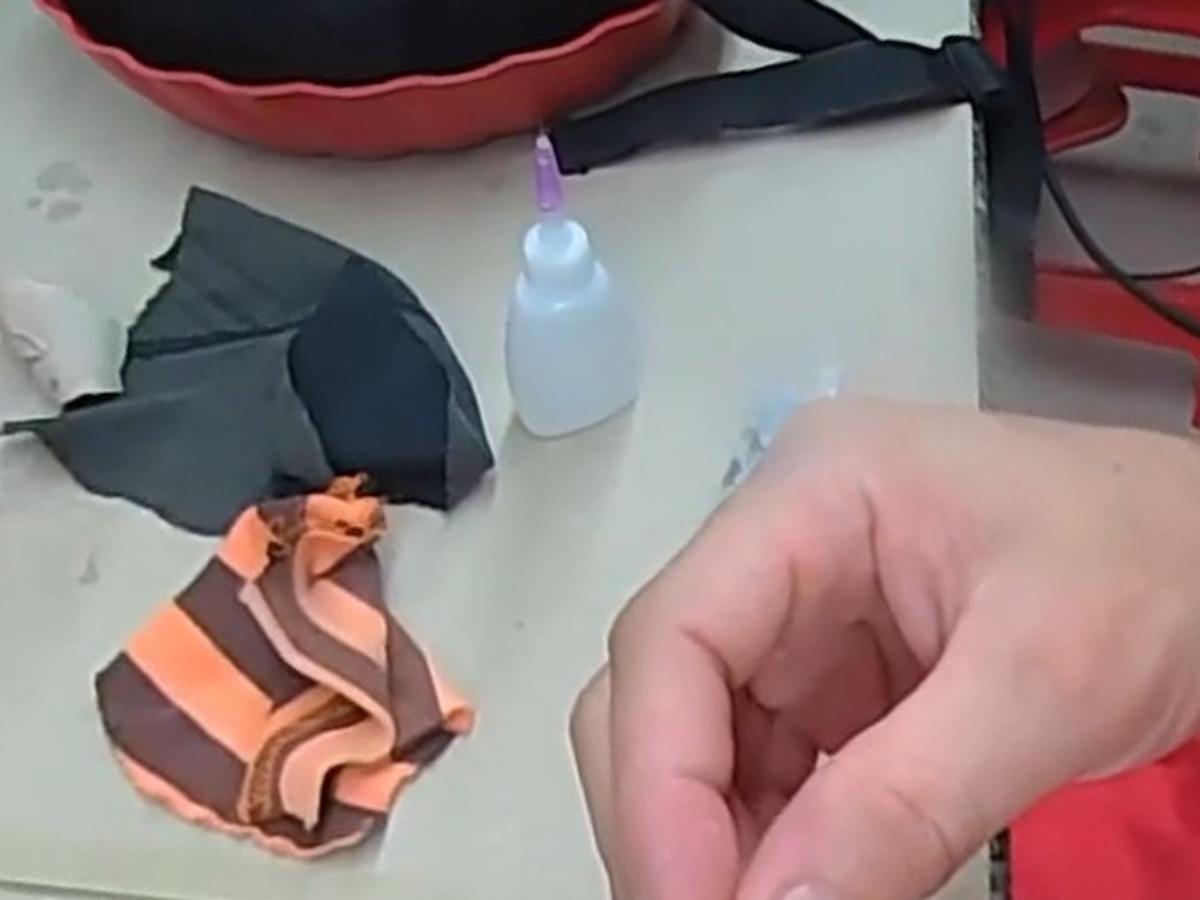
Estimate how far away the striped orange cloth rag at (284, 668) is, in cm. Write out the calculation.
Edges: (385, 504), (129, 779)
Actual size ≈ 8.4 cm
Apparent size = √((385 - 129)² + (779 - 504)²) = 376 px
Focal length ≈ 1380 px
Depth = focal length · actual size / apparent size = 1380 · 8.4 / 376 = 30.8 cm
